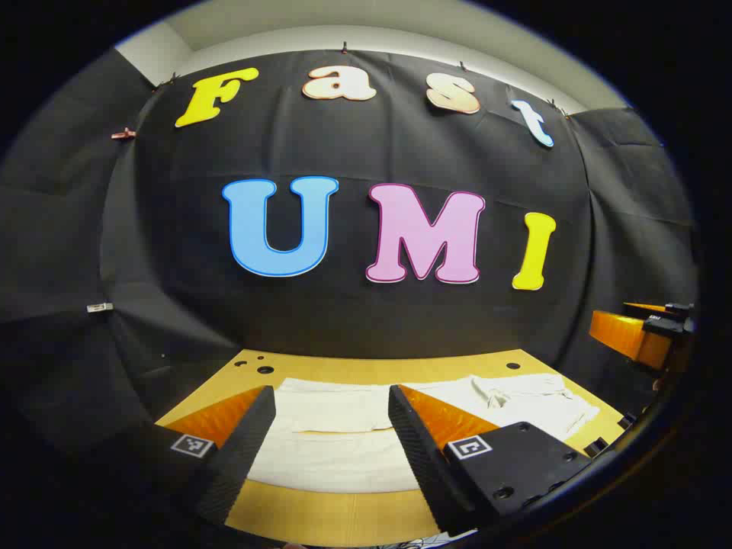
Query: What's the spatial distance between the white trousers at (335, 427) and the spot at (380, 357)?
Result: 359 mm
Query: What's the spatial distance between the spot at (354, 350) and the spot at (477, 235)?
Result: 546 mm
Query: What's the spatial distance between the spot at (293, 414) and the spot at (232, 151)?
Result: 815 mm
Query: What's the spatial distance between the spot at (216, 426) and the spot at (385, 306)?
Result: 622 mm
Query: between the spot at (232, 151) and the white trousers at (335, 427) which is further from camera
Result: the spot at (232, 151)
Query: Is the spot at (293, 414) farther from the camera than the spot at (477, 235)? Yes or no?
Result: no
Query: From this vantage point, how far off is the spot at (380, 357)?
Result: 751 mm
